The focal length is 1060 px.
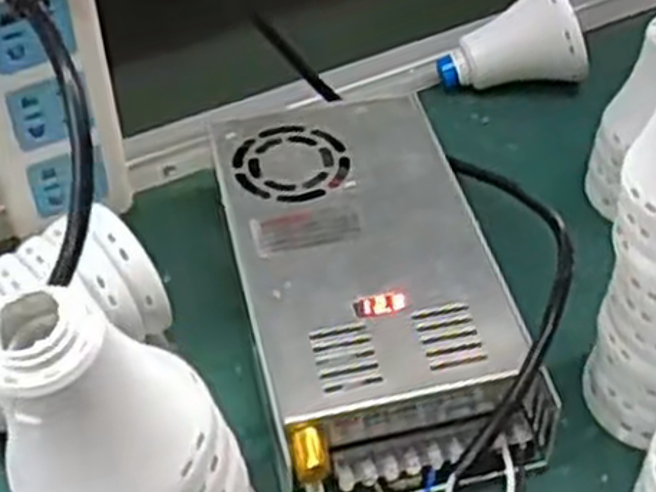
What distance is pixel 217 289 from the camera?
1.744ft

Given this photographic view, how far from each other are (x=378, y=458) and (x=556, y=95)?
29.7 centimetres

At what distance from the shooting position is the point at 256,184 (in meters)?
0.523

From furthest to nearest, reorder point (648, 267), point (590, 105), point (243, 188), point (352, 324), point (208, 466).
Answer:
point (590, 105) → point (243, 188) → point (352, 324) → point (648, 267) → point (208, 466)

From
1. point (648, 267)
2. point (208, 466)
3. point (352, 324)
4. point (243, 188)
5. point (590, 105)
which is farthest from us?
point (590, 105)

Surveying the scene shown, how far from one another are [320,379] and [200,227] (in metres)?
0.140

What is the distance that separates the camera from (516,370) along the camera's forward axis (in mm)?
439

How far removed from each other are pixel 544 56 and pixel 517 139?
0.055 m

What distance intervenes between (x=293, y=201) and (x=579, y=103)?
8.48 inches

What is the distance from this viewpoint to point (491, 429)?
0.443m

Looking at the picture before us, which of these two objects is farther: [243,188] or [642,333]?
[243,188]

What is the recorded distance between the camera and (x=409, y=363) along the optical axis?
447mm

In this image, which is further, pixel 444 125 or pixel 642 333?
pixel 444 125

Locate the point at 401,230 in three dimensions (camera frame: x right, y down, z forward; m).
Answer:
(0.034, -0.007, 0.498)

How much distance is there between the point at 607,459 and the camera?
468 millimetres

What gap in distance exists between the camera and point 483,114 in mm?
649

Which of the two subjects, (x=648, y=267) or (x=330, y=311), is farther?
(x=330, y=311)

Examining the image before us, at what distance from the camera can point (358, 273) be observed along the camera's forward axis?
48.0 cm

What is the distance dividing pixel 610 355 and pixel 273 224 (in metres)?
0.166

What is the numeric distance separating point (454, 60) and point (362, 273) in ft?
0.686

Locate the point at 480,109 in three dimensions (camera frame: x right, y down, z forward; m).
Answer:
(0.095, -0.085, 0.652)

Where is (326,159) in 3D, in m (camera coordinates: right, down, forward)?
(-0.001, -0.044, 0.536)

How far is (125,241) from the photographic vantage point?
0.475 m
